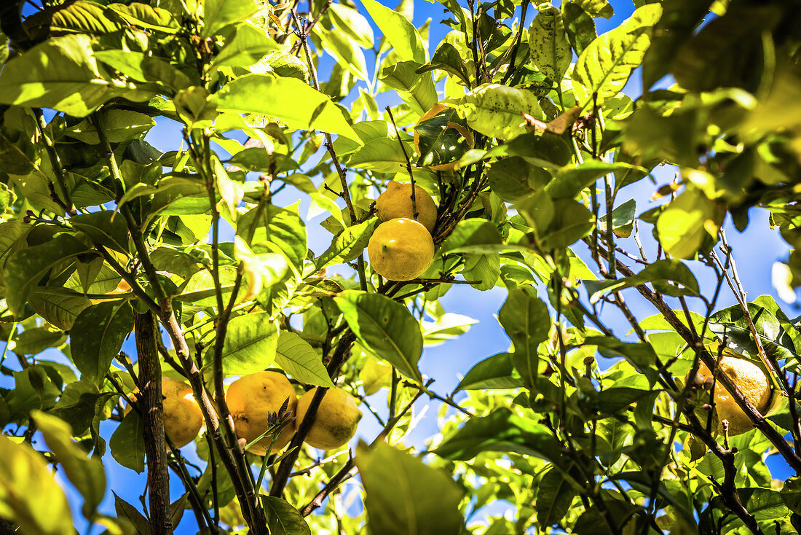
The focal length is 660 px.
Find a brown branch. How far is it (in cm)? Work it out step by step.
Pixel: (327, 135)
Edges: (293, 9), (352, 223)
Size in pixels = √((352 − 293)² + (223 − 9)²) = 222 px
Real size ≈ 21.0 cm
Depth = focal length × real size / size in pixels = 660 × 21.0 / 222 = 62.4 cm
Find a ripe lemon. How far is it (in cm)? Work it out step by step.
Pixel: (259, 408)
Edges: (258, 372), (263, 454)
Size in pixels = √((263 − 258)² + (454 − 372)²) = 82 px
Real size ≈ 7.5 cm
Depth = focal length × real size / size in pixels = 660 × 7.5 / 82 = 60.4 cm
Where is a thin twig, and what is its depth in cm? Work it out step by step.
Pixel: (408, 165)
Edges: (387, 106), (416, 218)
Size in pixels = √((416 − 387)² + (218 − 106)²) = 116 px
Real size ≈ 10.5 cm
Depth = focal length × real size / size in pixels = 660 × 10.5 / 116 = 59.7 cm
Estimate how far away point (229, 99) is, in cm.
42.7
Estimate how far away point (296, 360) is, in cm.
57.7
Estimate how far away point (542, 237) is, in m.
0.39
